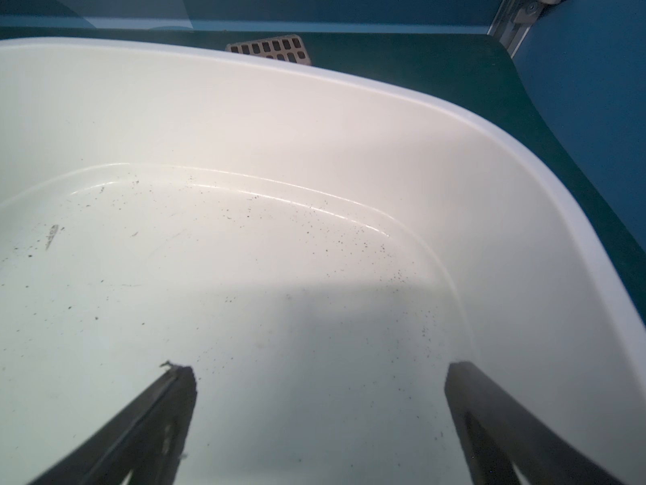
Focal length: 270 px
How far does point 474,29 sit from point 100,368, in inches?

20.0

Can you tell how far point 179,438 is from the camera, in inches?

3.5

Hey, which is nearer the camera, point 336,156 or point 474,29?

point 336,156

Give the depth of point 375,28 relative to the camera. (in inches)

13.7

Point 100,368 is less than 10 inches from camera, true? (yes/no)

Yes.

